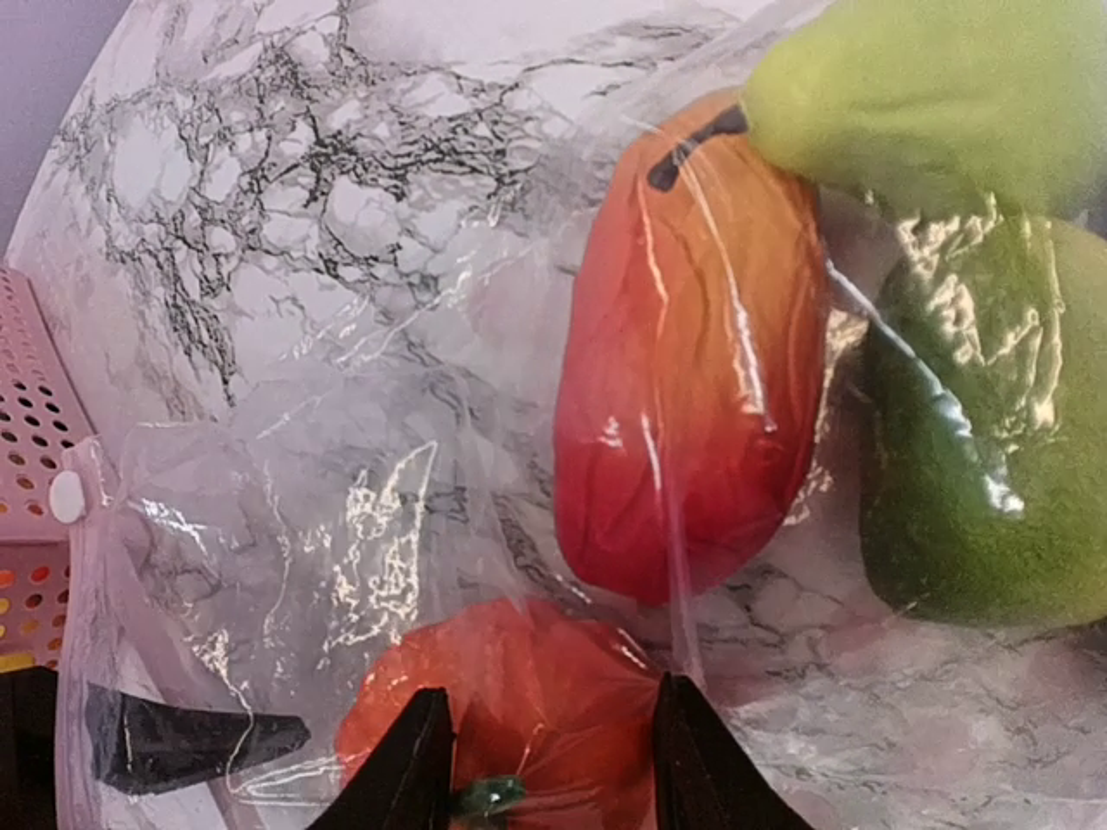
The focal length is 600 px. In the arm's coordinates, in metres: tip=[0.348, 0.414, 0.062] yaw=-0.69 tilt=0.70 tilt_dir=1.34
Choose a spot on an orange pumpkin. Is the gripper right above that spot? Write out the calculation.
Orange pumpkin: at (550, 690)
Where the gripper would land: (553, 708)
Gap right in the picture ≈ 0.000 m
Gap up in the picture ≈ 0.004 m
Picture right, in the arm's axes = (cos(yaw), sin(yaw)) = (cos(-0.69), sin(-0.69)) = (0.771, -0.637)
Picture up, in the arm's axes = (-sin(yaw), cos(yaw)) = (0.637, 0.771)
Move = gap right × picture right + gap up × picture up = 0.000 × (0.771, -0.637) + 0.004 × (0.637, 0.771) = (0.003, 0.003) m
Target = tip + move = (0.348, 0.414) + (0.003, 0.003) = (0.351, 0.417) m
Length of the move = √(0.003² + 0.003²) = 0.004 m
Lined up (within 0.02 m)? 0.004 < 0.02, so yes
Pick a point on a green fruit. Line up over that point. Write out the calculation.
Green fruit: at (931, 108)
Where the gripper would land: (553, 708)
Gap right in the picture ≈ 0.069 m
Gap up in the picture ≈ 0.094 m
Picture right, in the arm's axes = (cos(yaw), sin(yaw)) = (cos(-0.69), sin(-0.69)) = (0.771, -0.637)
Picture up, in the arm's axes = (-sin(yaw), cos(yaw)) = (0.637, 0.771)
Move = gap right × picture right + gap up × picture up = 0.069 × (0.771, -0.637) + 0.094 × (0.637, 0.771) = (0.113, 0.029) m
Target = tip + move = (0.348, 0.414) + (0.113, 0.029) = (0.461, 0.443) m
Length of the move = √(0.113² + 0.029²) = 0.117 m
Lined up before moving (within 0.02 m)? 0.117 ≥ 0.02, so no
